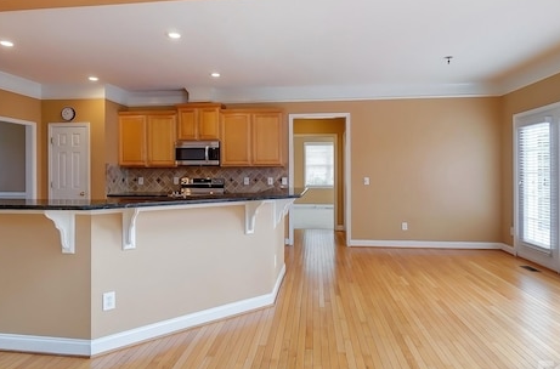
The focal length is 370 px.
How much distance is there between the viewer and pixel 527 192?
202 inches

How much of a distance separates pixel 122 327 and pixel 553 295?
397cm

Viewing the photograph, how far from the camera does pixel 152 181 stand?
643 cm

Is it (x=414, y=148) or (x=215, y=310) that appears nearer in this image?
(x=215, y=310)

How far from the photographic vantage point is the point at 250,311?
10.7 feet

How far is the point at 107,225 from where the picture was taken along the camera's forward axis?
248 centimetres

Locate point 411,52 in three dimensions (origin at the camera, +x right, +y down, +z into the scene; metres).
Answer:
(1.51, -1.52, 4.25)

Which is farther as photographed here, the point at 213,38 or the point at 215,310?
the point at 213,38

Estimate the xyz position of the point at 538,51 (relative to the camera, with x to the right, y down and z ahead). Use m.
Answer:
(2.96, -1.52, 4.25)

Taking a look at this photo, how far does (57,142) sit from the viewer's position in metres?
5.73

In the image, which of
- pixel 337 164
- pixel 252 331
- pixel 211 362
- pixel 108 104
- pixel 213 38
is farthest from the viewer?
pixel 337 164

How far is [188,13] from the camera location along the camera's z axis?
3.13 metres

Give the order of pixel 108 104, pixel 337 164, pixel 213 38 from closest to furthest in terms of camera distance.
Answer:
pixel 213 38 < pixel 108 104 < pixel 337 164

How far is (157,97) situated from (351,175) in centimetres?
353

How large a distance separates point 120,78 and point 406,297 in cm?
466

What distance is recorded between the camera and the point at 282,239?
14.3 ft

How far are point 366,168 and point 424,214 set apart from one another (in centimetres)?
117

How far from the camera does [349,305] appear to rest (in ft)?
11.3

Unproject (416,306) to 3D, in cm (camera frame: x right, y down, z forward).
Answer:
(123, 110, 341)

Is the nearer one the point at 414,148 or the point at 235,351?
the point at 235,351

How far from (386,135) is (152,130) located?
3825 millimetres

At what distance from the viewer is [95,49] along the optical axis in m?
3.99

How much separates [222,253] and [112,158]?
3763 mm
